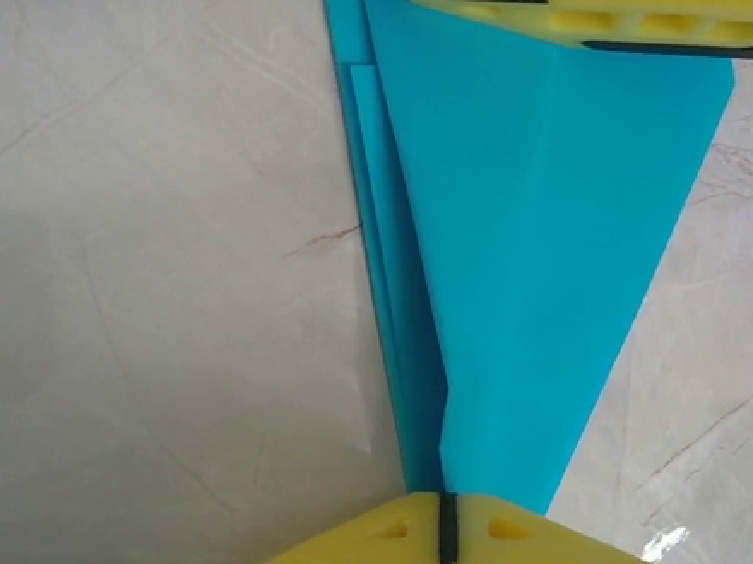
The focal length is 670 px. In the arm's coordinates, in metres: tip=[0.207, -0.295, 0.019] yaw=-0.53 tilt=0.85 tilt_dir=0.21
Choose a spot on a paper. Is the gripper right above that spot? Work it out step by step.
Paper: at (539, 243)
Where the gripper would land: (426, 525)
Offset right in the picture ~ 0.022 m
Offset up in the picture ~ 0.042 m
Picture right, in the arm's axes = (cos(yaw), sin(yaw)) = (cos(-0.53), sin(-0.53)) = (0.863, -0.506)
Picture up, in the arm's axes = (-sin(yaw), cos(yaw)) = (0.506, 0.863)
Move = offset right * picture right + offset up * picture up = 0.022 * (0.863, -0.506) + 0.042 * (0.506, 0.863) = (0.040, 0.025) m
New position = tip + move = (0.207, -0.295) + (0.040, 0.025) = (0.247, -0.270) m
Distance to move = sqrt(0.040**2 + 0.025**2) = 0.047 m
Lined up (within 0.02 m)? 0.047 >= 0.02, so no
